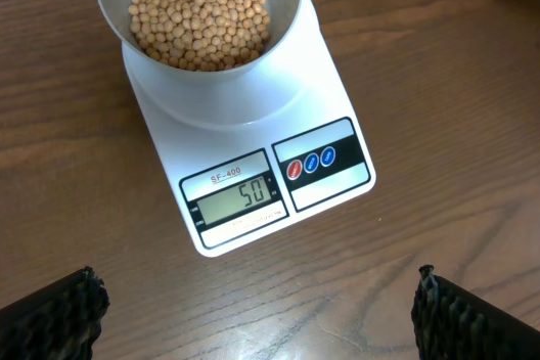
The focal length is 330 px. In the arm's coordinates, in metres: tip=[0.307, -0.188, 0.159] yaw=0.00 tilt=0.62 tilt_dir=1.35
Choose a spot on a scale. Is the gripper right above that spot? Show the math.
Scale: pixel (254, 129)
Where the gripper would land: (229, 252)
Offset right in the image ≈ 0.015 m
Offset up in the image ≈ 0.091 m
Image right, in the arm's axes = (cos(yaw), sin(yaw)) = (cos(0.00), sin(0.00)) = (1.000, 0.000)
Image up, in the arm's axes = (-sin(yaw), cos(yaw)) = (0.000, 1.000)
Move = offset right × image right + offset up × image up = 0.015 × (1.000, 0.000) + 0.091 × (0.000, 1.000) = (0.015, 0.091) m
Goal = tip + move = (0.307, -0.188) + (0.015, 0.091) = (0.322, -0.097) m
Distance to move = √(0.015² + 0.091²) = 0.092 m
Lined up (within 0.02 m)? 0.092 ≥ 0.02, so no
